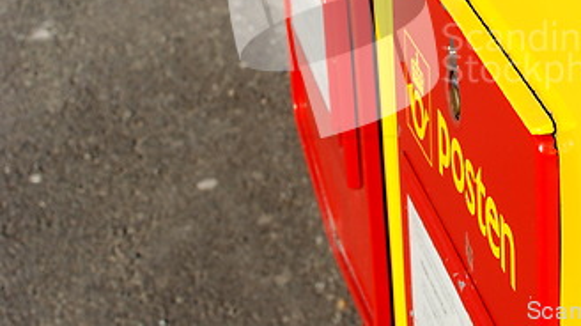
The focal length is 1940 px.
How long is the lock in actual size?
[A] 0.12 m [B] 0.06 m

B

Distance of the white label on red panel at pixel (309, 18) from the lens?
[A] 1.19 m [B] 1.85 m

B

